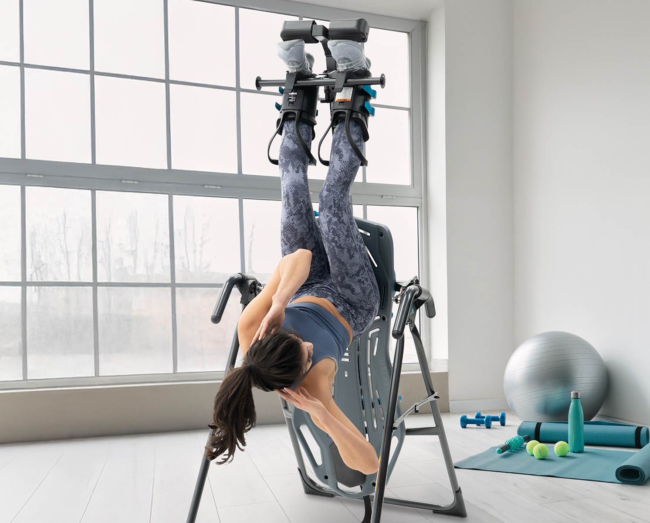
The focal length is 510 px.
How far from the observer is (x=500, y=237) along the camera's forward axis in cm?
418

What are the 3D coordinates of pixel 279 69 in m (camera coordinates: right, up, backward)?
(-0.36, 1.53, -4.06)

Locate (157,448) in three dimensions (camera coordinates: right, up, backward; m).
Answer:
(-0.99, -1.10, -3.00)

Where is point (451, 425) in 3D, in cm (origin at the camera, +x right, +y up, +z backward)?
(88, -114, -354)

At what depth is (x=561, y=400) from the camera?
3068 mm

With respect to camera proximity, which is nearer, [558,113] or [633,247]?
[633,247]

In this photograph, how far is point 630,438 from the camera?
275 cm

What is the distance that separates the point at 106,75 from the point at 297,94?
2.29m

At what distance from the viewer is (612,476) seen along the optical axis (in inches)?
91.8

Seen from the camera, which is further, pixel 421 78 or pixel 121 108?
pixel 421 78

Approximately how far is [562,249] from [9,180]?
3.86m

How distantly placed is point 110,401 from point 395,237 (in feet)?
8.15

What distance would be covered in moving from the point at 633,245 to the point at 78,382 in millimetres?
3711

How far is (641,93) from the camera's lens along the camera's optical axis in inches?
125

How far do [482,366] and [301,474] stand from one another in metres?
2.25

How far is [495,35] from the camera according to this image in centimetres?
423

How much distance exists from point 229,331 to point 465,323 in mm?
1842

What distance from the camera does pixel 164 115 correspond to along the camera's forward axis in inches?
147

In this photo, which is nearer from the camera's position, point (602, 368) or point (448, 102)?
point (602, 368)

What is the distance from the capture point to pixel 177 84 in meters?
3.76

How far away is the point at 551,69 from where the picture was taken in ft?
12.7
